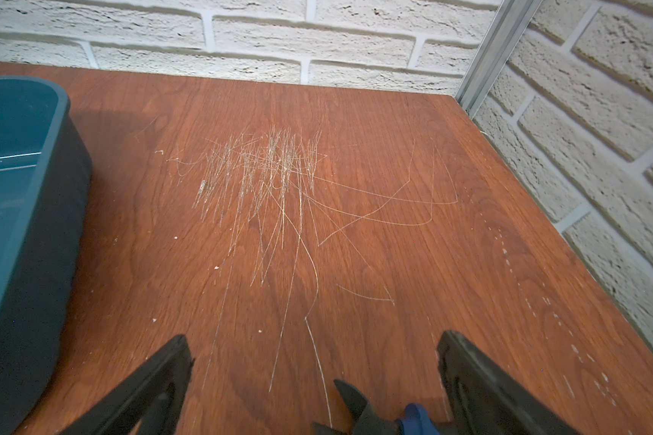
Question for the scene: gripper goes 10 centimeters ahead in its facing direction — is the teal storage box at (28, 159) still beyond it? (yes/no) Yes
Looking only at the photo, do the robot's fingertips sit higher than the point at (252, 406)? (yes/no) Yes
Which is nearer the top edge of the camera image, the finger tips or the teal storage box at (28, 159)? The teal storage box at (28, 159)
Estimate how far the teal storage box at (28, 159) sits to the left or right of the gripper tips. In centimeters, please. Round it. left by 26
